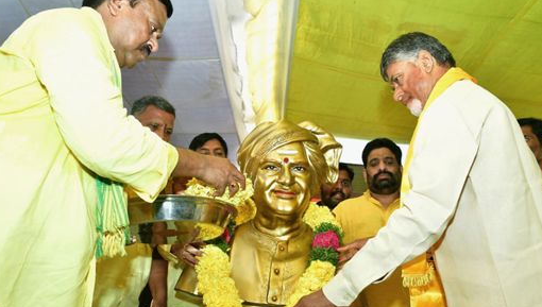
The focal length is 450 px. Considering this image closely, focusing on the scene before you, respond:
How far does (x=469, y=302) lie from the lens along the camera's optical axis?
6.51 feet

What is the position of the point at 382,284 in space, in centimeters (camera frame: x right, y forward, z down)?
(90, 367, 106)

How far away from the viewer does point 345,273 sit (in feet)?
6.75

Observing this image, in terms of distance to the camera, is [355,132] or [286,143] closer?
[286,143]

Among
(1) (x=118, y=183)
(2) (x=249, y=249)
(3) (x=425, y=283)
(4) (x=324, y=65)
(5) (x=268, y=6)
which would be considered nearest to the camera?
(1) (x=118, y=183)

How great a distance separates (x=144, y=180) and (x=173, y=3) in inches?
126

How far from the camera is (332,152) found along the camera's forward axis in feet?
10.8

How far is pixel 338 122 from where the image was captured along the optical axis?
21.1ft

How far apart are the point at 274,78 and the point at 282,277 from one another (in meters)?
2.82

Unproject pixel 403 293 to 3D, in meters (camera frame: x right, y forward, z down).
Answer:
(1.06, 3.63, 1.13)

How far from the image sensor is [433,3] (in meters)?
3.82

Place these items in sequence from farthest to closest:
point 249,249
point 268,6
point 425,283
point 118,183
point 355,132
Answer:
point 355,132 → point 268,6 → point 249,249 → point 425,283 → point 118,183

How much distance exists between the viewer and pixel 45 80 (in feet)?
5.07

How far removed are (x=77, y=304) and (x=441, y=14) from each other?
364 cm

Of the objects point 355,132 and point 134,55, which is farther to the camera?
point 355,132

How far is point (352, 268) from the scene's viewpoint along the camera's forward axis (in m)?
2.04

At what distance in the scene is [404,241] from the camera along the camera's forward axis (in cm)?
198

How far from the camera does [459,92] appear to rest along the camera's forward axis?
7.22ft

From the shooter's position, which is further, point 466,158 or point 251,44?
point 251,44

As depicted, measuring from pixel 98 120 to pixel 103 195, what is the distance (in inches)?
17.1

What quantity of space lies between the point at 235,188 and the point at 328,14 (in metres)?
2.55

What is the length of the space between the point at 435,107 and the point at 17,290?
1873mm

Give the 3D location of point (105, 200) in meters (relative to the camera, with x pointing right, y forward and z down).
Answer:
(-0.67, 1.85, 0.19)
